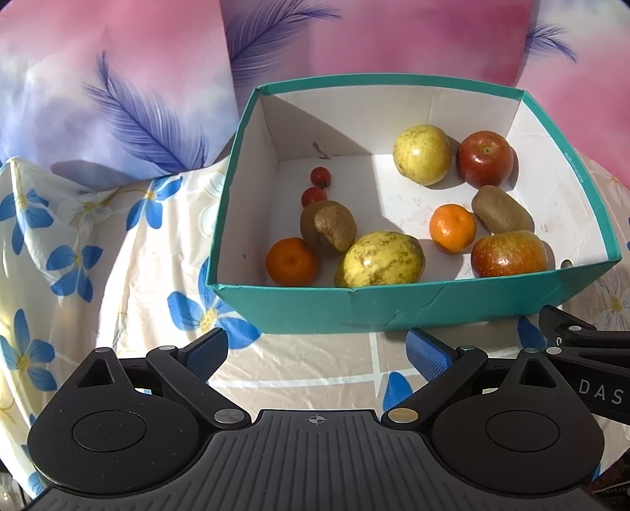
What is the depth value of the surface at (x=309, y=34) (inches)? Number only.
10.5
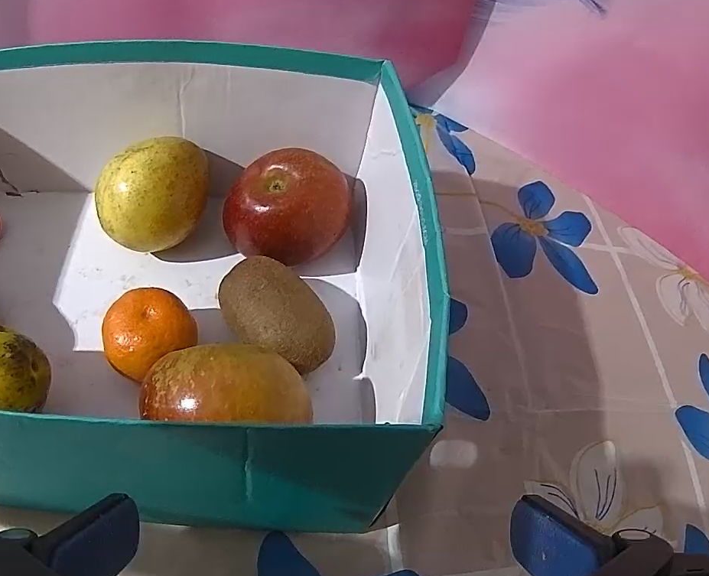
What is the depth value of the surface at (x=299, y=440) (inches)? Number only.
6.0
